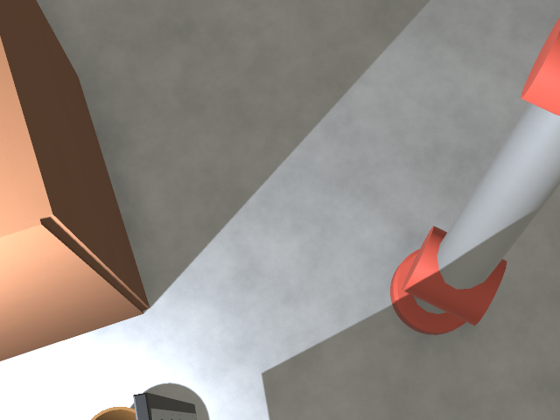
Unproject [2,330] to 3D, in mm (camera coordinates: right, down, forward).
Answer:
(-247, 107, 876)

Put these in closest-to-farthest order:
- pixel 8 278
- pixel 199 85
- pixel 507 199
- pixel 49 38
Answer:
pixel 8 278, pixel 507 199, pixel 49 38, pixel 199 85

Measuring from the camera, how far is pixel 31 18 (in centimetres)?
81.7

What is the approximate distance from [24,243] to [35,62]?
0.19 metres

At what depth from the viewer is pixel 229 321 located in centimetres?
106.2

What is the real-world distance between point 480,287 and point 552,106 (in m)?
0.27

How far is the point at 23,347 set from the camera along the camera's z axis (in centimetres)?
101.2

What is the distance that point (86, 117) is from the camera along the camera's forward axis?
104.3 cm

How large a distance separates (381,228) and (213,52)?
28.0 centimetres

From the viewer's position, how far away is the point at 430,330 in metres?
1.03

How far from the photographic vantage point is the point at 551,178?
749mm

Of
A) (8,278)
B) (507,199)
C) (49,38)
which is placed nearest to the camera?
(8,278)

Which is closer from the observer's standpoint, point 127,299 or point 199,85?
point 127,299

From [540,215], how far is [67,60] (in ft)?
1.78

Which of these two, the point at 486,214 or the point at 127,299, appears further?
the point at 127,299

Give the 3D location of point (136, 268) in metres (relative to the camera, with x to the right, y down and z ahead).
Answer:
(-0.155, 0.063, 1.063)

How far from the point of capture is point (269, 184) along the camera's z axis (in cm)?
109.4

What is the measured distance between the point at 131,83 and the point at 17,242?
0.54 m

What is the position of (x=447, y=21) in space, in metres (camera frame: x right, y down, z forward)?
(0.194, -0.218, 1.138)

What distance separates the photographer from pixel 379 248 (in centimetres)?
108.0

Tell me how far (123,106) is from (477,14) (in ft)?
1.38

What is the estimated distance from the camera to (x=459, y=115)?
111.4 centimetres
